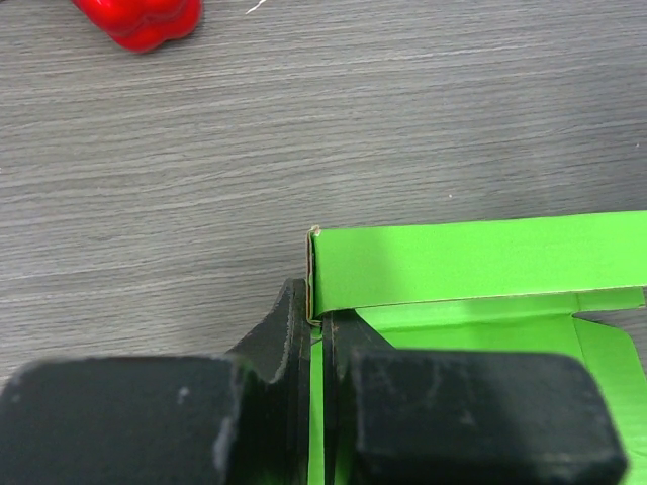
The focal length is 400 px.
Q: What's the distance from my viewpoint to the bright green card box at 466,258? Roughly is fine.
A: Around 10 cm.
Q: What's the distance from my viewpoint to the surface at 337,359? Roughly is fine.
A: Around 8 cm.
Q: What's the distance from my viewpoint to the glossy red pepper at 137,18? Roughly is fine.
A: Around 17 cm.
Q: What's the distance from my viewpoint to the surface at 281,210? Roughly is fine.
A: Around 19 cm.
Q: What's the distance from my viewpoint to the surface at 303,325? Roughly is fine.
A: Around 10 cm.
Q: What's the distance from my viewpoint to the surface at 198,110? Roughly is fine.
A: Around 20 cm.
